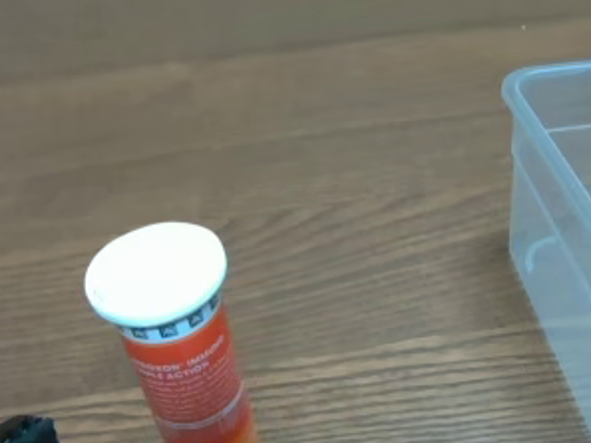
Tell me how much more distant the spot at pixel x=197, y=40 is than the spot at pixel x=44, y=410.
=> Around 11.3 inches.
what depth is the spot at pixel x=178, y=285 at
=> Around 6.2 inches.
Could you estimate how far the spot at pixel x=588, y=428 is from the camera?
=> Around 10.1 inches.
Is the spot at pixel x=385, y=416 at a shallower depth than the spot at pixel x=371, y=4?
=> Yes.
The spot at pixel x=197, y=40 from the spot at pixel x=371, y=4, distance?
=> Around 6.2 inches.
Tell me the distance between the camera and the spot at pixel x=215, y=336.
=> Around 6.6 inches.
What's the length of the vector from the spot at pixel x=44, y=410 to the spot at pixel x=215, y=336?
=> Around 6.8 inches.
